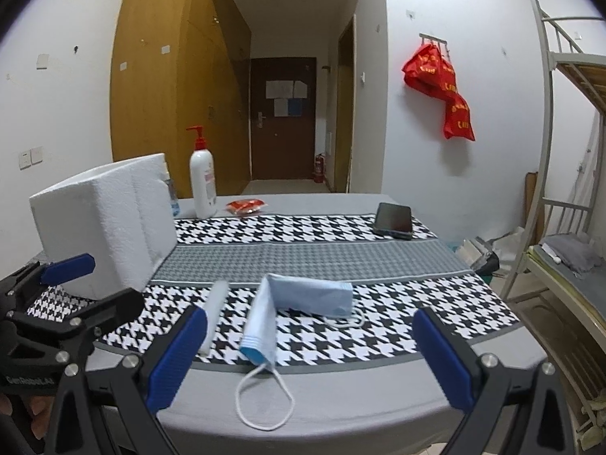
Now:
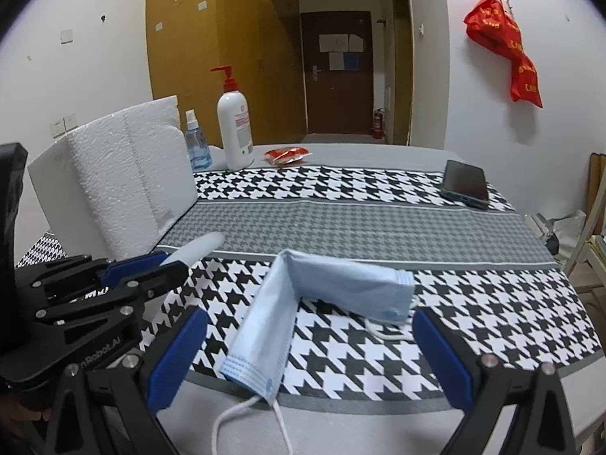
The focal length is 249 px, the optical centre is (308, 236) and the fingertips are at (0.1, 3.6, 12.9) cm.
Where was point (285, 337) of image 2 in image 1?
[273, 331]
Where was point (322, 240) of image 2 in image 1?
[285, 271]
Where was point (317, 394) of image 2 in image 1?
[301, 364]
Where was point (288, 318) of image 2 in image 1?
[273, 319]
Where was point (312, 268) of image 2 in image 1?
[287, 284]
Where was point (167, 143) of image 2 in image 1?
[158, 195]
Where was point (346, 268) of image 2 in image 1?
[309, 282]
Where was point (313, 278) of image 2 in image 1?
[288, 291]
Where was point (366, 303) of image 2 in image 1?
[323, 305]
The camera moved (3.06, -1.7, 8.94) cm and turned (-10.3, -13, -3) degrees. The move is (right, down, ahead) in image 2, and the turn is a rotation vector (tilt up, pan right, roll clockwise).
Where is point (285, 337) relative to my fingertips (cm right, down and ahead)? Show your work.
Same point in image 1: (273, 331)
Lens distortion: small
Without the rotation = (273, 331) rotated by (10.3, 13, 3) degrees = (327, 281)
Parallax in y = 281 - 337 = -56 px
Pixels from centre = 281 - 236 = 45 px
Depth = (focal length * move down - pixels from centre * move ahead) / parallax = (249 * (-1.7) - 45 * 8.94) / (-56) = (-423.3 - 402.3) / (-56) = -825.6 / (-56) = 14.7 cm
Right of the camera ≈ -1.5 cm
Down from the camera ≈ 6.3 cm
Offset = (right, down, depth) - fingertips = (-1.5, 6.3, 14.7) - (0.1, 3.6, 12.9) = (-1.6, 2.7, 1.8) cm
Between the fingers? no
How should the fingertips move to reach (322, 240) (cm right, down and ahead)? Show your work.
Same point in image 1: (285, 271)
Lens distortion: small
Without the rotation = (285, 271) rotated by (10.3, 13, 3) degrees = (341, 226)
Parallax in x = 341 - 322 = 19 px
Pixels from centre = 341 - 308 = 33 px
Depth = (focal length * move right - pixels from centre * move ahead) / parallax = (249 * 3.06 - 33 * 8.94) / 19 = (761.94 - 295.02) / 19 = 466.92 / 19 = 24.6 cm
Right of the camera = (x - centre x) * depth / focal length = (322 - 308) * 24.6 / 249 = 1.4 cm
Down from the camera = (y - centre y) * depth / focal length = (240 - 236) * 24.6 / 249 = 0.4 cm
Offset = (right, down, depth) - fingertips = (1.4, 0.4, 24.6) - (0.1, 3.6, 12.9) = (1.3, -3.2, 11.7) cm
Between the fingers? no
